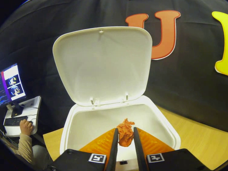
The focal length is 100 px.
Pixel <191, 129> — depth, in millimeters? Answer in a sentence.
Pixel <191, 129> sits 349 millimeters from the camera.
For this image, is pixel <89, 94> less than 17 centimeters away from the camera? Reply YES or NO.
NO
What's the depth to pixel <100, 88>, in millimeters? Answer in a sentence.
From the viewpoint of this photo, pixel <100, 88> is 238 millimeters away.
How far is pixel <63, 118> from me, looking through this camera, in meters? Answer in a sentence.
Relative to the camera, pixel <63, 118> sits at a depth of 0.96 meters.
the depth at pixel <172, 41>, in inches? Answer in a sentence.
Seen from the camera, pixel <172, 41> lies at a depth of 13 inches.
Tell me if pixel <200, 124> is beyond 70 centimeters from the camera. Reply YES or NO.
NO
